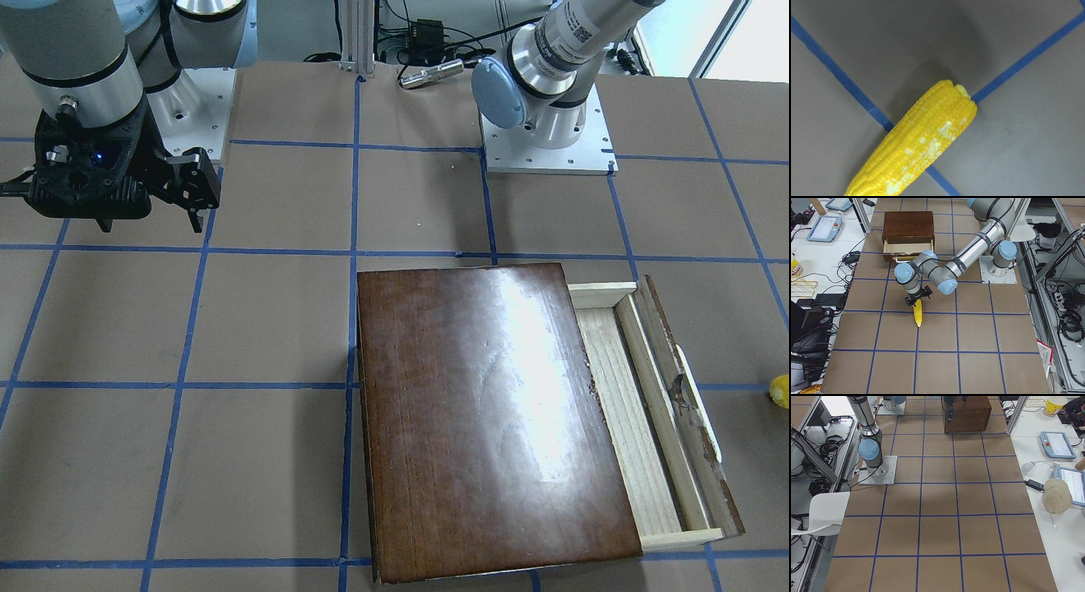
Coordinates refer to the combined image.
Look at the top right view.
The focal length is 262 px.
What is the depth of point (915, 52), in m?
0.250
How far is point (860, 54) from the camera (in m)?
0.242
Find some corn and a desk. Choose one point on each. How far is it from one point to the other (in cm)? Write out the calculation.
Corn: at (911, 162), depth ≈ 23.5 cm
Desk: at (1056, 119), depth ≈ 29.4 cm
Difference in the image plane ≈ 15.4 cm
Depth difference = 29.4 - 23.5 = 5.9 cm
Distance = sqrt(difference in the image plane^2 + depth difference^2) = sqrt(15.4^2 + 5.9^2) = 16.5 cm
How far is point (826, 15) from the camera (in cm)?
22.9
